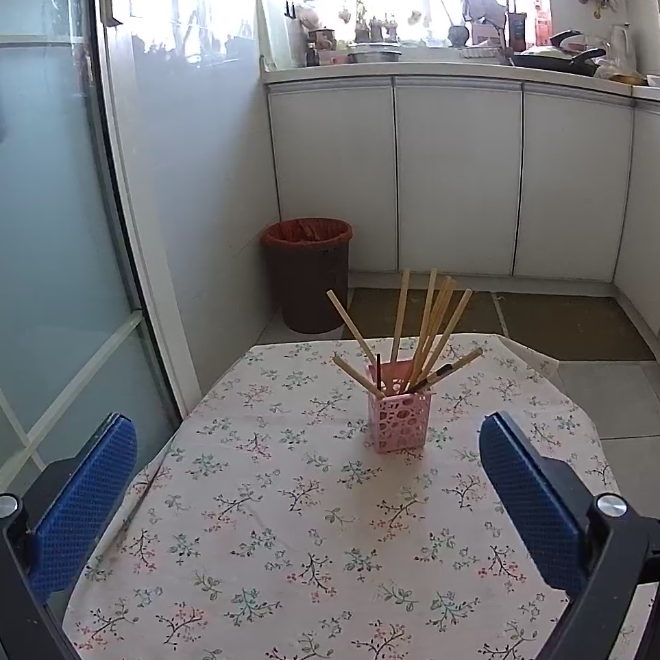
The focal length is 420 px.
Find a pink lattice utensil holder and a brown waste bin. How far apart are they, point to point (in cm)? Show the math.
Pink lattice utensil holder: at (399, 420), depth ~ 50.7 cm
Brown waste bin: at (304, 250), depth ~ 113.9 cm
Offset across the image ~ 31.3 cm
Depth offset = 113.9 - 50.7 = 63.2 cm
Straight-line distance = sqrt(offset across the image**2 + depth offset**2) = sqrt(31.3**2 + 63.2**2) = 70.5 cm
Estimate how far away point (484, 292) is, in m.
1.408
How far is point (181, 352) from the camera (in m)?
0.638
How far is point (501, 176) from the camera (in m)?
1.179
